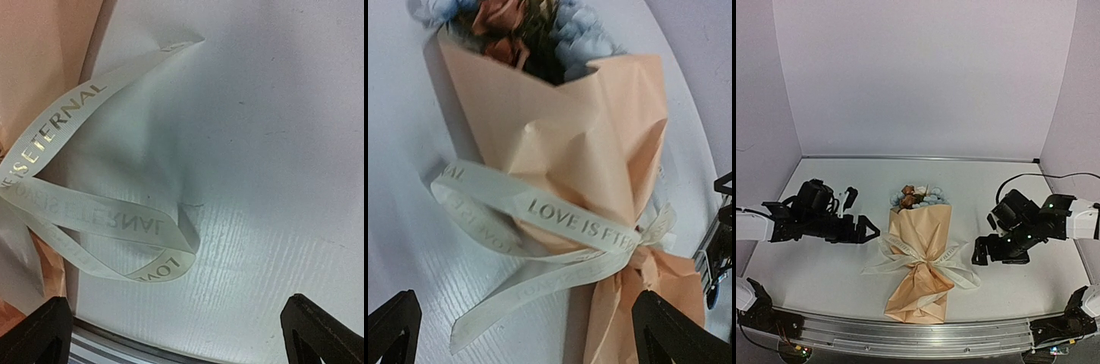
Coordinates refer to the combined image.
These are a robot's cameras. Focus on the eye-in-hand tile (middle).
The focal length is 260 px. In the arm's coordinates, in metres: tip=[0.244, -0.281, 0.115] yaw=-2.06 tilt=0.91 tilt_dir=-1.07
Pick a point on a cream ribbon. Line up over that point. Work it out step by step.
Cream ribbon: pixel (575, 224)
Spot straight below the gripper: (446, 277)
Gap right in the image ≈ 0.073 m
Gap up in the image ≈ 0.040 m
Image right, in the arm's axes = (cos(yaw), sin(yaw)) = (cos(-2.06), sin(-2.06)) = (-0.470, -0.883)
Image up, in the arm's axes = (-sin(yaw), cos(yaw)) = (0.883, -0.470)
Move = gap right × image right + gap up × image up = 0.073 × (-0.470, -0.883) + 0.040 × (0.883, -0.470) = (0.001, -0.083) m
New position = tip + move = (0.244, -0.281) + (0.001, -0.083) = (0.245, -0.364) m
Distance to move = √(0.001² + (-0.083)²) = 0.083 m
Lined up to begin with (within 0.02 m)? 0.083 ≥ 0.02, so no
